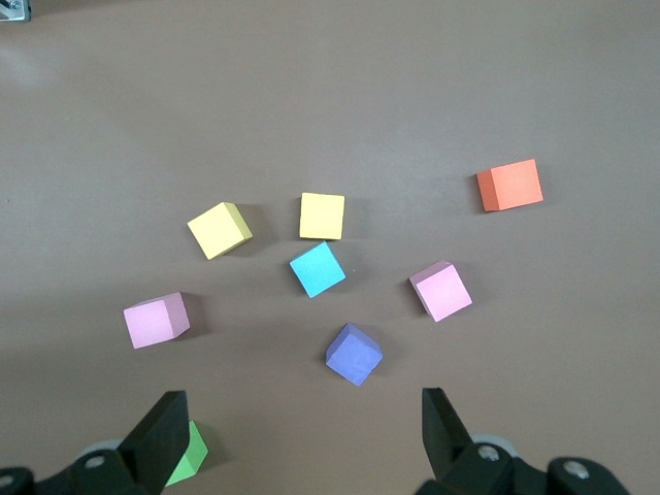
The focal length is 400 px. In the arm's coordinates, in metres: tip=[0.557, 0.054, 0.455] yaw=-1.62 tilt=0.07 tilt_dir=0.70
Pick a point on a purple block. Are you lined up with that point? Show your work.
Purple block: pixel (354, 355)
Where the gripper would land: (335, 272)
Offset right in the image ≈ 0.025 m
Offset up in the image ≈ -0.120 m
Image right, in the arm's axes = (cos(yaw), sin(yaw)) = (cos(-1.62), sin(-1.62)) = (-0.049, -0.999)
Image up, in the arm's axes = (-sin(yaw), cos(yaw)) = (0.999, -0.049)
Move = offset right × image right + offset up × image up = 0.025 × (-0.049, -0.999) + (-0.120) × (0.999, -0.049) = (-0.121, -0.019) m
Target = tip + move = (0.557, 0.054) + (-0.121, -0.019) = (0.436, 0.035) m
Distance to move = √((-0.121)² + (-0.019)²) = 0.122 m
Lined up (within 0.02 m)? 0.122 ≥ 0.02, so no
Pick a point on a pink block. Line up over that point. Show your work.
Pink block: pixel (438, 286)
Where the gripper would land: (335, 272)
Offset right in the image ≈ 0.145 m
Offset up in the image ≈ -0.021 m
Image right, in the arm's axes = (cos(yaw), sin(yaw)) = (cos(-1.62), sin(-1.62)) = (-0.049, -0.999)
Image up, in the arm's axes = (-sin(yaw), cos(yaw)) = (0.999, -0.049)
Move = offset right × image right + offset up × image up = 0.145 × (-0.049, -0.999) + (-0.021) × (0.999, -0.049) = (-0.028, -0.144) m
Target = tip + move = (0.557, 0.054) + (-0.028, -0.144) = (0.529, -0.090) m
Distance to move = √((-0.028)² + (-0.144)²) = 0.147 m
Lined up to begin with (within 0.02 m)? 0.147 ≥ 0.02, so no
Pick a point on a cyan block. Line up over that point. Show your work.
Cyan block: pixel (317, 268)
Where the gripper would land: (335, 272)
Offset right in the image ≈ -0.025 m
Offset up in the image ≈ 0.006 m
Image right, in the arm's axes = (cos(yaw), sin(yaw)) = (cos(-1.62), sin(-1.62)) = (-0.049, -0.999)
Image up, in the arm's axes = (-sin(yaw), cos(yaw)) = (0.999, -0.049)
Move = offset right × image right + offset up × image up = -0.025 × (-0.049, -0.999) + 0.006 × (0.999, -0.049) = (0.007, 0.025) m
Target = tip + move = (0.557, 0.054) + (0.007, 0.025) = (0.564, 0.079) m
Distance to move = √(0.007² + 0.025²) = 0.026 m
Lined up to begin with (within 0.02 m)? 0.026 ≥ 0.02, so no
